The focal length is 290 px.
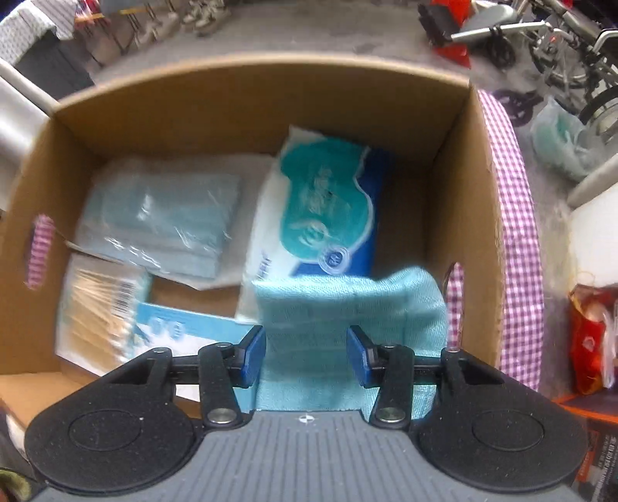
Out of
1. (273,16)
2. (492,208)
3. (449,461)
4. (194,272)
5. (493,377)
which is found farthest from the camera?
(273,16)

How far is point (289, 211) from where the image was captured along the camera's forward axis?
189mm

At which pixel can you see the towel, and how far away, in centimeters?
(347, 309), 15.9 centimeters

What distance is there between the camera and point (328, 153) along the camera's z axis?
0.631ft

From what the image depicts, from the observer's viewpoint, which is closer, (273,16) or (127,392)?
(127,392)

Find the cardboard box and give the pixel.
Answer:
(463, 201)

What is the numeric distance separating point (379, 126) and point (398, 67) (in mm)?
47

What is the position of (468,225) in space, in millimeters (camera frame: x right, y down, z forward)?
(88, -21, 140)

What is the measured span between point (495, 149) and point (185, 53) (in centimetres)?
130.8

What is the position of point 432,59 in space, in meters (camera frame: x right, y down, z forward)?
(0.480, -0.777, 0.821)

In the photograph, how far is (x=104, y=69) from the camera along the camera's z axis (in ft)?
3.429

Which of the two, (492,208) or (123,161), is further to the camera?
(123,161)

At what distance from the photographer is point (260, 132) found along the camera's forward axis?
198 mm

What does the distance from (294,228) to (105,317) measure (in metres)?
0.193

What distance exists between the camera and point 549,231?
0.636m

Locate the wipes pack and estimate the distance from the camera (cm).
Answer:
(328, 208), 19.0 cm

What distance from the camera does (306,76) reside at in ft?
0.469

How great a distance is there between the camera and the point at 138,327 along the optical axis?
0.676 feet

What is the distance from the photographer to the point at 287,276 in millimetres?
180

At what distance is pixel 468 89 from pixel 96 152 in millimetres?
335
